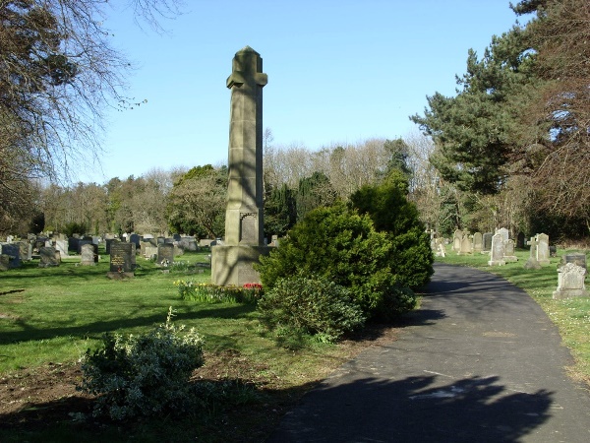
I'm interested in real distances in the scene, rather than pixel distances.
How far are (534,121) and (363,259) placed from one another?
10.2m

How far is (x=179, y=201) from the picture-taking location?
57562mm

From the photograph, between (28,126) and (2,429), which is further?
(28,126)

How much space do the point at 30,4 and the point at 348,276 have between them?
6457 millimetres

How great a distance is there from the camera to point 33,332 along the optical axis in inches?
389

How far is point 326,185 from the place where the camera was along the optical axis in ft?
196

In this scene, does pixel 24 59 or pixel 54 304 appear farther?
pixel 54 304

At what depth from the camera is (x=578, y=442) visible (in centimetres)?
523

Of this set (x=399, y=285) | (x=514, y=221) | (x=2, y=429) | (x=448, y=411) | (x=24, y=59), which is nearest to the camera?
(x=2, y=429)

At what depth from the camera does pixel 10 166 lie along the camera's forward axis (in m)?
13.6

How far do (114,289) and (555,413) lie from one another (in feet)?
43.7

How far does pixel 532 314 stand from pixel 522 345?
13.4 ft

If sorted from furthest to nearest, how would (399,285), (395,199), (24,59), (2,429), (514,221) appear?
(514,221) > (395,199) > (399,285) > (24,59) > (2,429)

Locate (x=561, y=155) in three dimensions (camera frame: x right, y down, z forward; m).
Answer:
(7.70, -1.91, 17.30)

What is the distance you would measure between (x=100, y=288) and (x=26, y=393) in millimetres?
11161

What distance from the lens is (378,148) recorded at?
226ft

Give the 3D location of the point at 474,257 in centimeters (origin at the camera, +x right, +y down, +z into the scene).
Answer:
(1156, 231, 3866)

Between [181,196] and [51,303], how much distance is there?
43.8 metres

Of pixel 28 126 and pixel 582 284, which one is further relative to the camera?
pixel 582 284

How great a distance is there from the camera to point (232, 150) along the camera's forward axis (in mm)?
15469

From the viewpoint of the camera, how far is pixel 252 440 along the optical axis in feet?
17.1

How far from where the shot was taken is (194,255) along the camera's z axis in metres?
38.8

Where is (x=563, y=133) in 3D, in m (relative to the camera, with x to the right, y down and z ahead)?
(8.26, -2.70, 18.42)
